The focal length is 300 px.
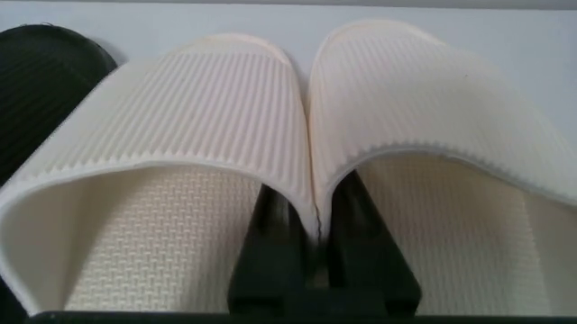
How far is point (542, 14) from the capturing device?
0.557 ft

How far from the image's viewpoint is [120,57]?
0.18 metres

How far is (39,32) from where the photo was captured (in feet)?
0.55

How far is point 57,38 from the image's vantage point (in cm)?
16.6

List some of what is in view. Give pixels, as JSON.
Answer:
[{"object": "white slippers", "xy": [207, 117]}]
